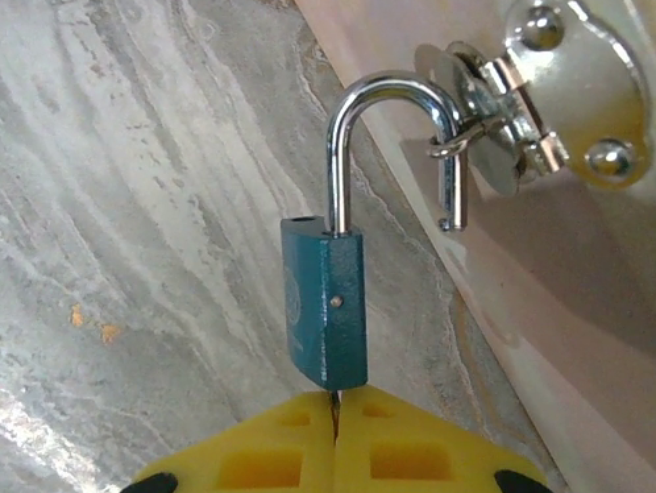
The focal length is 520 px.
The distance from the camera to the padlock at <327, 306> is 8.2 cm.
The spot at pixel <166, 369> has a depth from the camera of 11.9 cm.
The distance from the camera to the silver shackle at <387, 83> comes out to 7.3 cm.
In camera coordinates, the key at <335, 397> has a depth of 8.8 cm.
